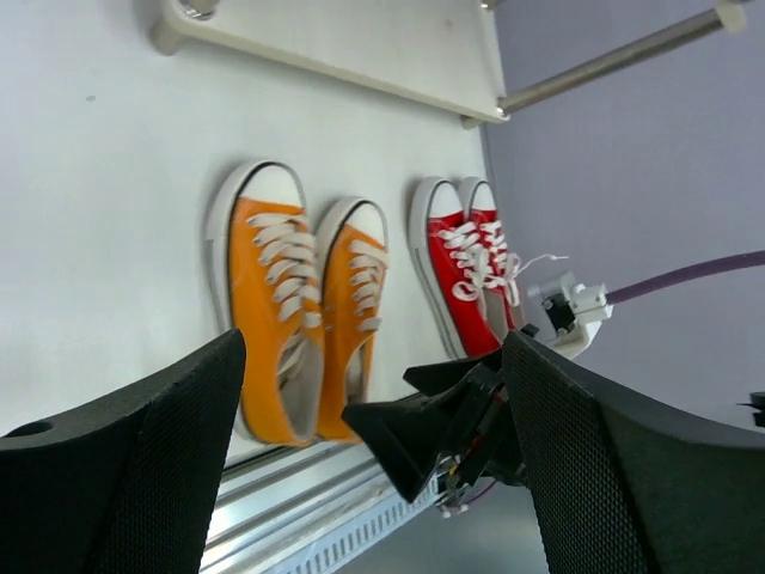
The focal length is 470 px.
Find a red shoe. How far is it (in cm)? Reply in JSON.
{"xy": [450, 256], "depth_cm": 58.6}
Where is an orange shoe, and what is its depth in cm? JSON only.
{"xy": [261, 244], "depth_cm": 38.7}
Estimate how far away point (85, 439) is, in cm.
7.1
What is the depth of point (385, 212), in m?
0.566
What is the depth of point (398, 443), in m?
0.307
